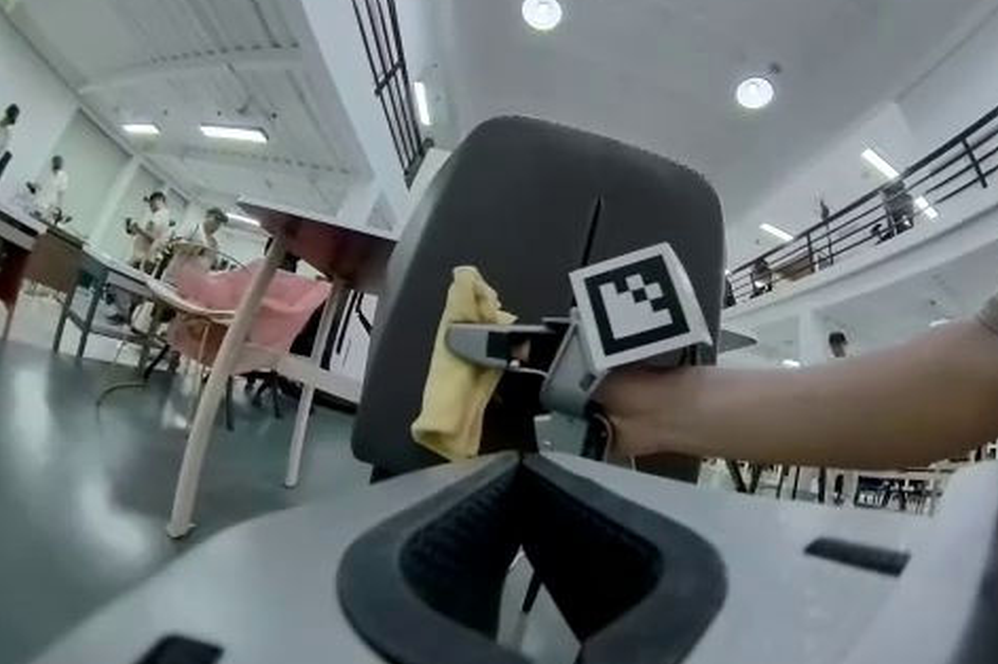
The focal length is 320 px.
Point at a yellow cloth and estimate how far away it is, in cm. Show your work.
Location: (459, 388)
Endpoints: (432, 355), (500, 374)
Apparent size = √((500 - 432)² + (374 - 355)²) = 71 px
Physical size ≈ 5.8 cm
Distance = focal length × physical size / apparent size = 320 × 5.8 / 71 = 26.1 cm
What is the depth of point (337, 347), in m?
2.372
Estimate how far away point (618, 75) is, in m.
4.747
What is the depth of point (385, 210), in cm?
396.4
